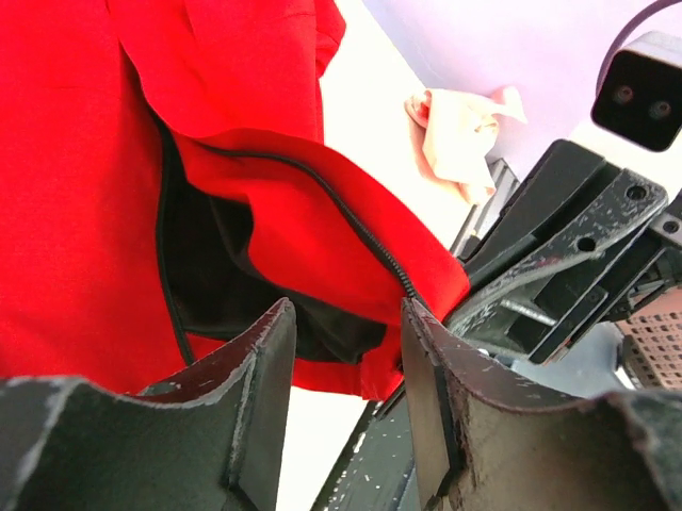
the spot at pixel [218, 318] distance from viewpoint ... 31 centimeters
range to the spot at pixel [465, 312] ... 16 centimeters
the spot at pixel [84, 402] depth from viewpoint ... 4 centimeters
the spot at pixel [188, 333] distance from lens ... 29 centimeters
